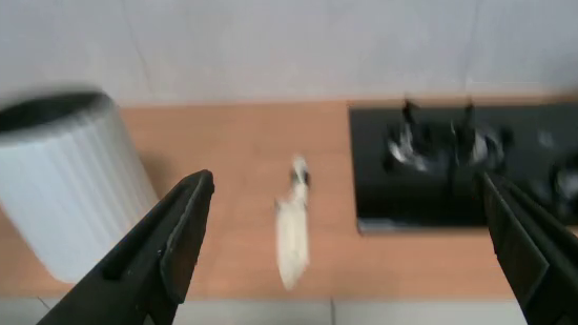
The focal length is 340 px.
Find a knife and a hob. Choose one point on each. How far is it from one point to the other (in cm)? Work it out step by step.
Knife: at (290, 235), depth ≈ 47.3 cm
Hob: at (457, 167), depth ≈ 59.9 cm
Difference in the image plane ≈ 29.9 cm
Depth difference = 59.9 − 47.3 = 12.6 cm
Straight-line distance = √(difference in the image plane² + depth difference²) = √(29.9² + 12.6²) = 32.4 cm
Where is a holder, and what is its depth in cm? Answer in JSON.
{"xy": [63, 177], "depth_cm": 34.6}
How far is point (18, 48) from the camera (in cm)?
82.4
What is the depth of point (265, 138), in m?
0.710
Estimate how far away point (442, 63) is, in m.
0.817
